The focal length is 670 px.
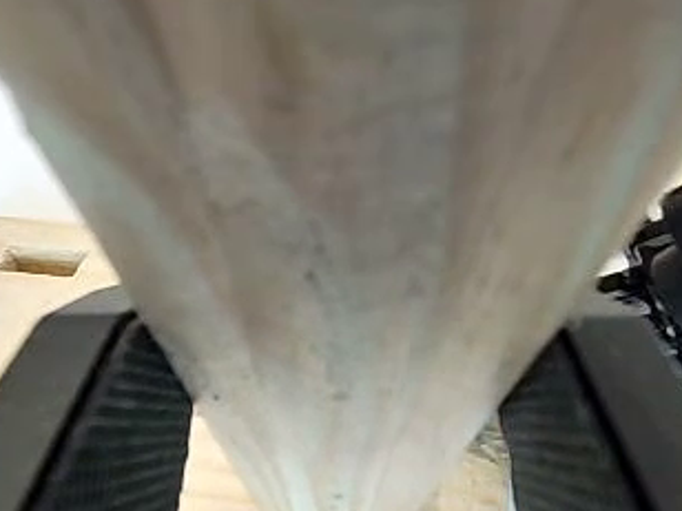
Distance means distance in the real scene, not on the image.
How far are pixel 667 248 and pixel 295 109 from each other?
171mm

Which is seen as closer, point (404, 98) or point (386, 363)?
point (404, 98)

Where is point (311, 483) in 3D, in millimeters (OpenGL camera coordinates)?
(-5, -35, -103)

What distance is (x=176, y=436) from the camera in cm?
8.1

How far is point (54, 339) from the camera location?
0.228 ft

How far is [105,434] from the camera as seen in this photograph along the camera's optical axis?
64mm

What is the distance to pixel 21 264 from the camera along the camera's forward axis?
10.36 inches

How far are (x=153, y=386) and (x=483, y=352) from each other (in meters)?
0.04

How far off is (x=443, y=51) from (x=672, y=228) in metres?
0.16

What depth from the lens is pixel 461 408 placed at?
0.08 m

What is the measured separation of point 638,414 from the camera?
61mm

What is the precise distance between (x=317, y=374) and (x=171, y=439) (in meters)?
0.02

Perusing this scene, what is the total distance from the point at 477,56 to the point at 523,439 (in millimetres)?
49

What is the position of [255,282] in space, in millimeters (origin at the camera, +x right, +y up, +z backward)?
(-8, -2, -60)

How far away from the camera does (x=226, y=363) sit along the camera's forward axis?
74mm

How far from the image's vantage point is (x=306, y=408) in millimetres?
79

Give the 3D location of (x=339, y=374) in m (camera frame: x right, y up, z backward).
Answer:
(0.000, -0.013, -0.071)

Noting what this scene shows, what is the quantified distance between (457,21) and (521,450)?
0.05 meters

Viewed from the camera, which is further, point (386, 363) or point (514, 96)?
point (386, 363)

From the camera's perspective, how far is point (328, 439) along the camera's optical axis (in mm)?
86
